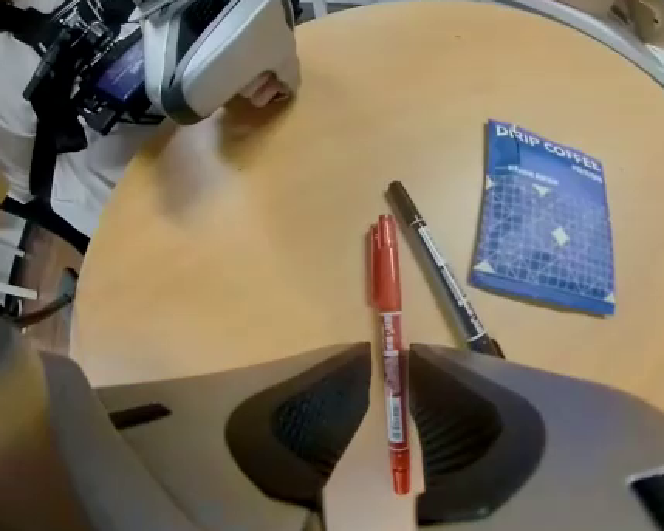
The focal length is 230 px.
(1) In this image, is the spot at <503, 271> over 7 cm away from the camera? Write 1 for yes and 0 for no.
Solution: 1
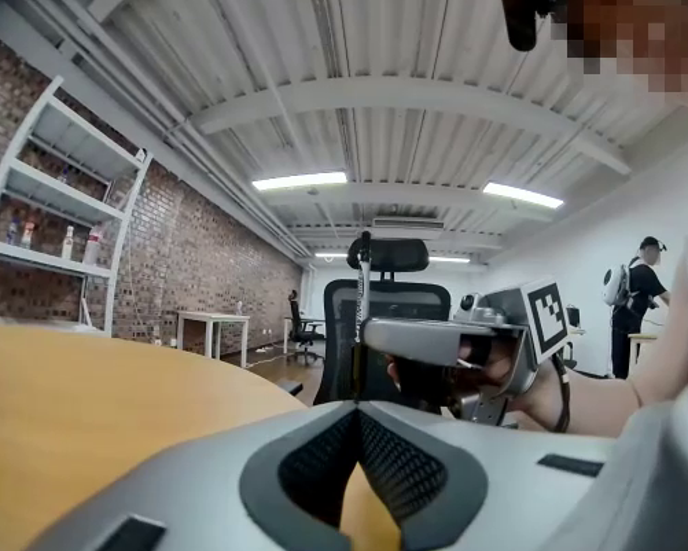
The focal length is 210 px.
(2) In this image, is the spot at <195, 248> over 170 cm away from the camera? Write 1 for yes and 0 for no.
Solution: 1
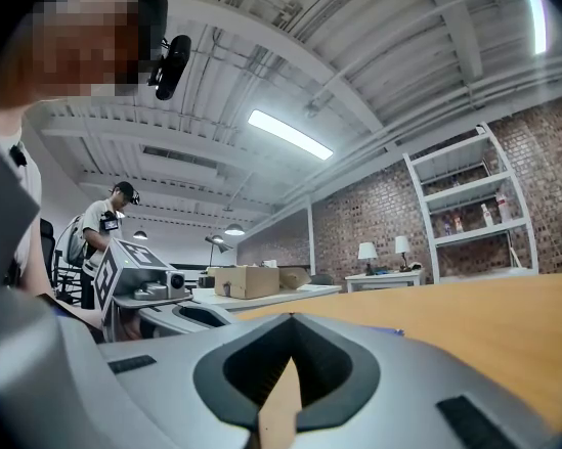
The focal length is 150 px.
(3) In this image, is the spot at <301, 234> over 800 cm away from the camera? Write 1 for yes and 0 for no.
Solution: 0
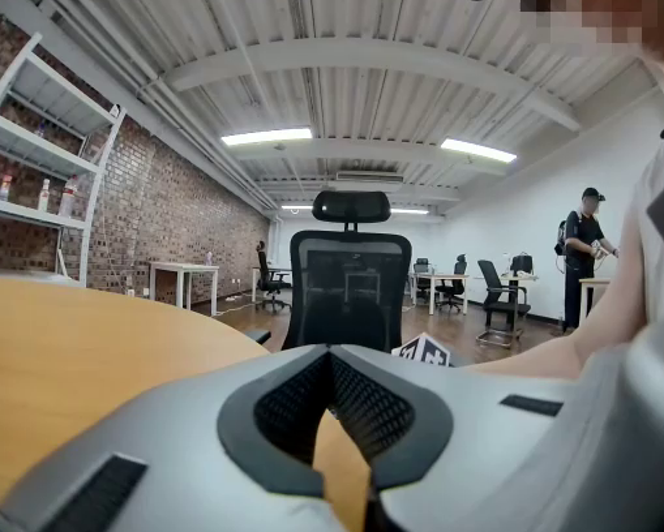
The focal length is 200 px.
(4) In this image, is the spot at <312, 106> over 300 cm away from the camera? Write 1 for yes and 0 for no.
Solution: 0
